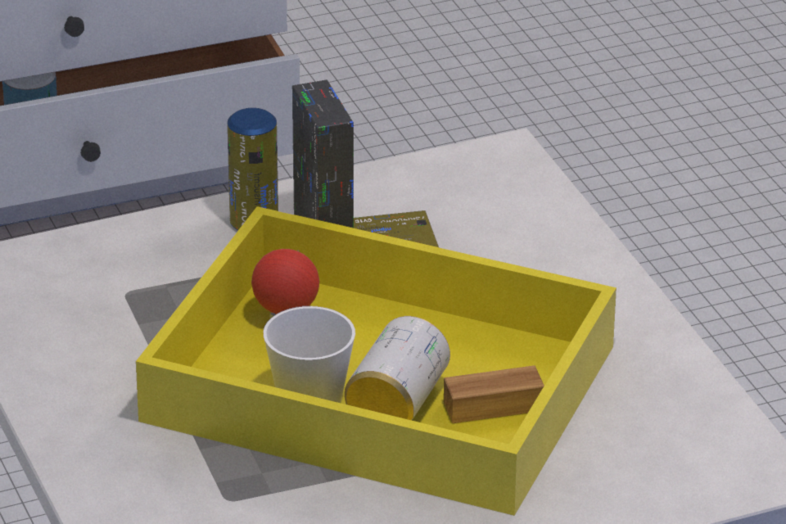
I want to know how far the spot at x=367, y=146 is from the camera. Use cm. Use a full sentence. Relative to the camera, the spot at x=367, y=146 sits at a depth of 497 centimetres.
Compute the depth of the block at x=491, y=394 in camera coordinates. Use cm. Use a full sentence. In camera coordinates, the block at x=491, y=394 has a depth of 329 centimetres.
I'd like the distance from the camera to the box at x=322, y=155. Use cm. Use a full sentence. The distance from the camera to the box at x=322, y=155 is 344 centimetres.
